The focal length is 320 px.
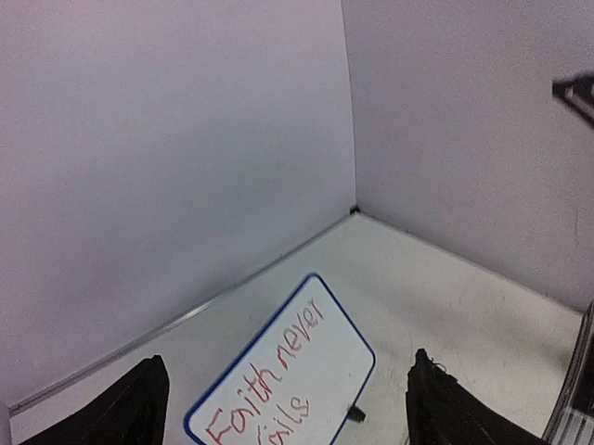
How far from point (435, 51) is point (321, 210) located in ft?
1.698

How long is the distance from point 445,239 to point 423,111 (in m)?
0.336

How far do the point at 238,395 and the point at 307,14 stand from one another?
0.738 metres

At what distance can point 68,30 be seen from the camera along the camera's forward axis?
357mm

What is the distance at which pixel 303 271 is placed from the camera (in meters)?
0.765

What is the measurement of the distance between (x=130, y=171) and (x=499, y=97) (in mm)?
731

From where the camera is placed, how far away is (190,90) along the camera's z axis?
0.537 meters

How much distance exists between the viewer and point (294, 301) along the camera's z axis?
0.427 meters

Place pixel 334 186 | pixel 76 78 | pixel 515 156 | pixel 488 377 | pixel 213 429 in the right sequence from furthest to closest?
pixel 334 186 → pixel 515 156 → pixel 488 377 → pixel 76 78 → pixel 213 429

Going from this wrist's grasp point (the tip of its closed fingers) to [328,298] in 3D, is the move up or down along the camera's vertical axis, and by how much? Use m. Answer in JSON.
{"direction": "down", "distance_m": 0.075}

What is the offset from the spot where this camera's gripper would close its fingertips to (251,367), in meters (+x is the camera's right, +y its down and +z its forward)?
(-0.045, 0.128, 0.253)

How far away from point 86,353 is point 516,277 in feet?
3.371

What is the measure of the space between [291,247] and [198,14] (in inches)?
24.15

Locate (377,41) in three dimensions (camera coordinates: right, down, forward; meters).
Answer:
(0.213, -0.426, 0.666)

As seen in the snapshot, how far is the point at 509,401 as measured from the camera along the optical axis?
38.3cm

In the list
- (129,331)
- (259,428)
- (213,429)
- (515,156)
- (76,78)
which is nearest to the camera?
(213,429)

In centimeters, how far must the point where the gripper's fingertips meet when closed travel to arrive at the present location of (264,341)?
29.7

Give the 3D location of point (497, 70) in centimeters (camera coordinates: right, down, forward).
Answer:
(41.0, -28.9, 48.5)

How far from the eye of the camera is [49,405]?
1.495 ft

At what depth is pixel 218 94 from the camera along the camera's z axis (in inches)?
22.68

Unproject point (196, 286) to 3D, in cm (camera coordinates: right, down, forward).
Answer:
(-21.7, 16.4, 70.5)

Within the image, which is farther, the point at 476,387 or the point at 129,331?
the point at 129,331

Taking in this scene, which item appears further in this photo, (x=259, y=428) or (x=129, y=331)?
(x=129, y=331)

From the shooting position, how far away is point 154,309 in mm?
653

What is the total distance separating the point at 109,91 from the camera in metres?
0.446

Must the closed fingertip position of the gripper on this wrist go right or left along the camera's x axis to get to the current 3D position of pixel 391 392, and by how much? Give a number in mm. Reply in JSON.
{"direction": "right", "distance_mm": 172}

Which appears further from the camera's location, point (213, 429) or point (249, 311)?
point (249, 311)
